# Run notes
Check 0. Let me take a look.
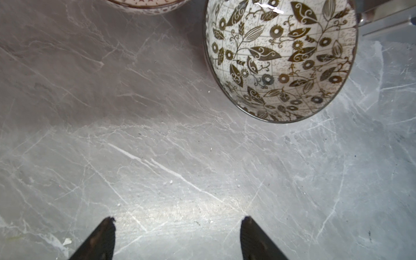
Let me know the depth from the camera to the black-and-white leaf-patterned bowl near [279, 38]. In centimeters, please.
18.7
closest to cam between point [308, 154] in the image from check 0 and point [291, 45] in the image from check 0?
point [291, 45] in the image from check 0
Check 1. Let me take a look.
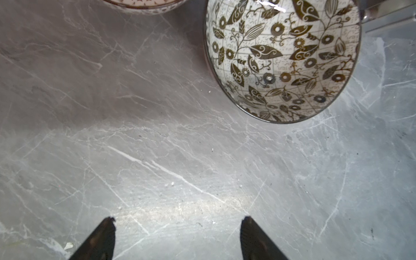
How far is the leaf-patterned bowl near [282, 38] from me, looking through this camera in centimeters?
18.5
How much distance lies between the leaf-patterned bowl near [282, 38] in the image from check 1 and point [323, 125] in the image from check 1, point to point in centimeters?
10.1
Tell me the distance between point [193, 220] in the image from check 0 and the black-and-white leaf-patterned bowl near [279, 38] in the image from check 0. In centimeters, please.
18.2
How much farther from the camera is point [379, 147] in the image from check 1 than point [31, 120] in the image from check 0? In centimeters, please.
11.3
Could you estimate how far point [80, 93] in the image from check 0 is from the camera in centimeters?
15.0
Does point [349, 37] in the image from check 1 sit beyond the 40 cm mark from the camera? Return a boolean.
False
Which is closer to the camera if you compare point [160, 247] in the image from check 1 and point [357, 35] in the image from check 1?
point [357, 35] in the image from check 1
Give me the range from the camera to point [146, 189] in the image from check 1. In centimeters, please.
17.6
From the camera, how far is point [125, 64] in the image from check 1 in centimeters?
15.6
